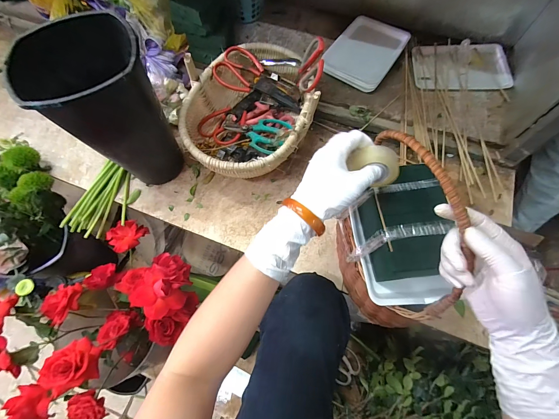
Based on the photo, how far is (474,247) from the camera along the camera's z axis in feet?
0.863

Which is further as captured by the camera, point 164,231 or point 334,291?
point 164,231

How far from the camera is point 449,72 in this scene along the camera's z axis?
742 millimetres

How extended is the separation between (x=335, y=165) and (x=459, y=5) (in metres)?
0.853

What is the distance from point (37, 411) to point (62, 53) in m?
0.670

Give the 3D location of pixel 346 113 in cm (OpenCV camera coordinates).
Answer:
(17.6, -25.2, 71.0)

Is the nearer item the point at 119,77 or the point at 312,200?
the point at 312,200

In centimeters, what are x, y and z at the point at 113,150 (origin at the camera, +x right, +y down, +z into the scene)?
(-31.8, -11.3, 51.9)

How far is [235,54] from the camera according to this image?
65.4cm

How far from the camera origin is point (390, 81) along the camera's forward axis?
0.760 meters

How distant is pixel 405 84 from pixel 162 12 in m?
0.684

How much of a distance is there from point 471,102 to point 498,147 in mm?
136

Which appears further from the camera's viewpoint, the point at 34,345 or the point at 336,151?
the point at 34,345

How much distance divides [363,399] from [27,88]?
1055 millimetres

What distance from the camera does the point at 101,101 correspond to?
1.335 feet

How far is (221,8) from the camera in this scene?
73.0 centimetres

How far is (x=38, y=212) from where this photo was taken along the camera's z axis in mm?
706

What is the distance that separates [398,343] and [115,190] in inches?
33.57

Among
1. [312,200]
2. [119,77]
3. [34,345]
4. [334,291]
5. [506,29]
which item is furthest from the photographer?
[506,29]

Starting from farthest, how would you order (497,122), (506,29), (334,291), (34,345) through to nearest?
(506,29) → (497,122) → (34,345) → (334,291)

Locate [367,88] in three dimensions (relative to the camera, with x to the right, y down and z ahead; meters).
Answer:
(0.233, -0.320, 0.717)

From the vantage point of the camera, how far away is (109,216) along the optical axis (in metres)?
0.642

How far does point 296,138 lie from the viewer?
0.561 m
